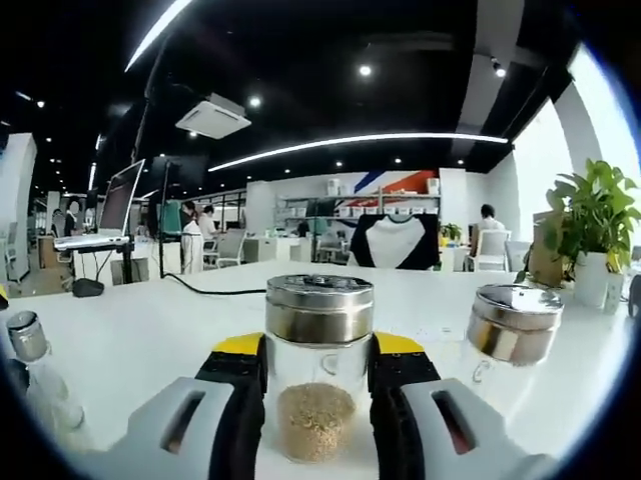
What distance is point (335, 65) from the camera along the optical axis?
1975mm

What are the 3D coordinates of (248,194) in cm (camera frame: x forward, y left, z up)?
(560.7, 192.7, 125.7)

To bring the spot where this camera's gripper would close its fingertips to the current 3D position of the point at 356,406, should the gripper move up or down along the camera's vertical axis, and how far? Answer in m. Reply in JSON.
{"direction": "down", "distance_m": 0.036}

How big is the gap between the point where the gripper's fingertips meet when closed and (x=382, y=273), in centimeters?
66.9

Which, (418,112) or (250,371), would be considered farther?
(418,112)

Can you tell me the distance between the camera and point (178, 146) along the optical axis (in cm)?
350.2

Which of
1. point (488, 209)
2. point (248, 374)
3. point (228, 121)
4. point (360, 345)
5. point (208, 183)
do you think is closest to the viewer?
point (248, 374)

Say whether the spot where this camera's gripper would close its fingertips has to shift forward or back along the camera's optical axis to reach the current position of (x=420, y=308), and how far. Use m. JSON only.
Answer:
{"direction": "forward", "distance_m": 0.246}

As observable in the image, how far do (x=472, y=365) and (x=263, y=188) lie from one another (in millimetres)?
5919

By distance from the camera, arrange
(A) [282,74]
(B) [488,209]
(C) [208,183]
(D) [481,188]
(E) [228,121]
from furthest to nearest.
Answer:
(C) [208,183] > (D) [481,188] > (E) [228,121] > (A) [282,74] > (B) [488,209]

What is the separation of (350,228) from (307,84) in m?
3.317

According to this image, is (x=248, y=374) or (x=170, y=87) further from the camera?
(x=170, y=87)

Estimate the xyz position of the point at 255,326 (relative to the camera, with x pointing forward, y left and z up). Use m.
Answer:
(0.297, 0.095, -0.134)

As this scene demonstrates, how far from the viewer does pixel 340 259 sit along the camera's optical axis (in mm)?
4372

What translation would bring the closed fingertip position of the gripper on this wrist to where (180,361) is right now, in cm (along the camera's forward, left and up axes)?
(4.5, 16.7, -8.3)

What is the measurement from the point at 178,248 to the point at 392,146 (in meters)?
4.427

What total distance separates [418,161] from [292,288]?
531.5 cm

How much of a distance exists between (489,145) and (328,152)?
12.298 feet

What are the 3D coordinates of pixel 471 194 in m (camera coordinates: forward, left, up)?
(3.787, -3.446, 1.015)

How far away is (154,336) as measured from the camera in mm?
206

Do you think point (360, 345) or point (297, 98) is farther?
point (297, 98)

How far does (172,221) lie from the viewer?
1436 mm

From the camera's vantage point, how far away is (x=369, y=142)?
4165 mm

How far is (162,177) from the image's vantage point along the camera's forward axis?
4.612 ft

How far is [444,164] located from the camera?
411.3 cm

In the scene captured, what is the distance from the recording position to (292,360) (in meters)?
0.086

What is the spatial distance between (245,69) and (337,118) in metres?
1.841
